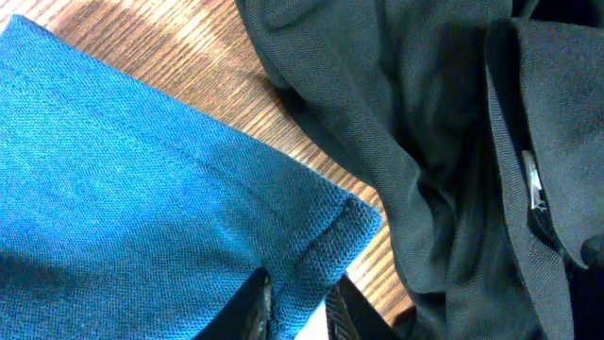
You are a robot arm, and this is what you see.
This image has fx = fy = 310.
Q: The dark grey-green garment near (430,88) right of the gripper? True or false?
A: True
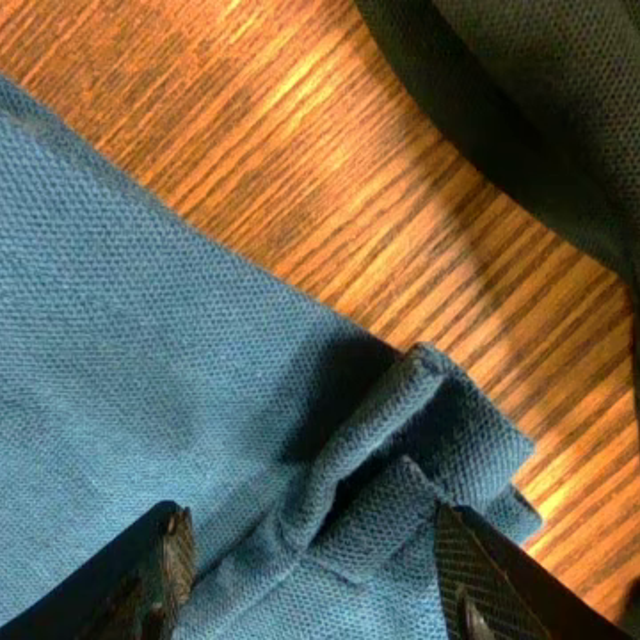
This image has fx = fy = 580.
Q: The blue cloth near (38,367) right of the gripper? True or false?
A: False
